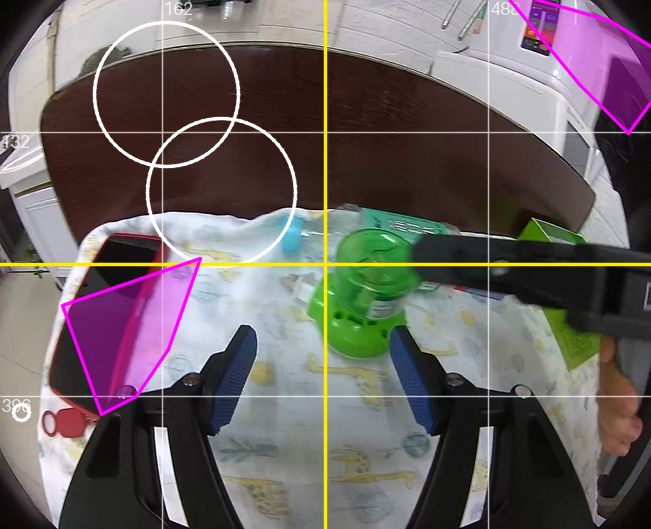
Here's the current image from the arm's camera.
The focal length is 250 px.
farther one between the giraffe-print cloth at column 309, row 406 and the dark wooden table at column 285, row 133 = the dark wooden table
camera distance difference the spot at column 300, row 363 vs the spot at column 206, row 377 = 8.5 cm
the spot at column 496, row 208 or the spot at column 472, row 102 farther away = the spot at column 496, row 208
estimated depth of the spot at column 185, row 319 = 16.0 cm
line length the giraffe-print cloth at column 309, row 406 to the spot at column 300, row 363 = 3.1 cm
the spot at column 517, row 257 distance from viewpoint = 6.1 cm
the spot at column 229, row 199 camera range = 19.7 cm
